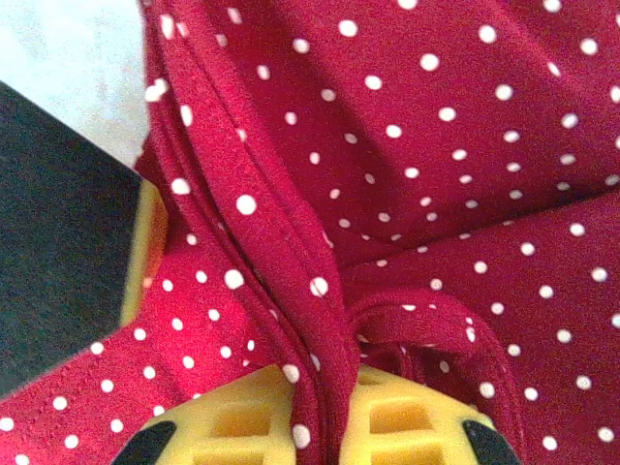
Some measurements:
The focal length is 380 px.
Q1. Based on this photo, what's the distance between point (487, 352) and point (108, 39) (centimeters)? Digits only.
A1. 14.5

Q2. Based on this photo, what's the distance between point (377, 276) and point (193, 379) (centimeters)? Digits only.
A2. 6.4

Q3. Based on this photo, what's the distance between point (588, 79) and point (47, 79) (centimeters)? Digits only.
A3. 15.7

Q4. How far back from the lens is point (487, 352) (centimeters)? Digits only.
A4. 9.4

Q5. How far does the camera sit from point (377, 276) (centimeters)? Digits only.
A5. 10.5

